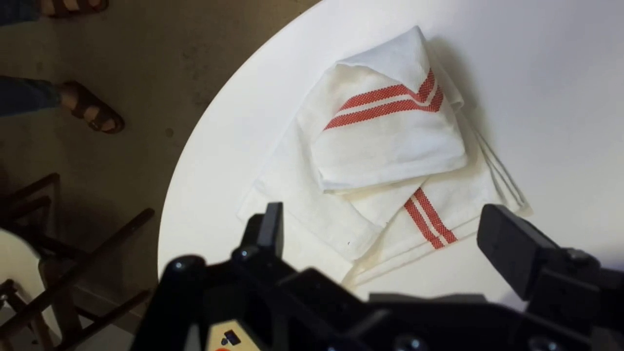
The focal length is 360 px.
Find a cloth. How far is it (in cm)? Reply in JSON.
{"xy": [371, 149], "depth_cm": 33.6}
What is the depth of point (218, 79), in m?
1.320
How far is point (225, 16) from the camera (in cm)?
124.1
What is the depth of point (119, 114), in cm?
151.7
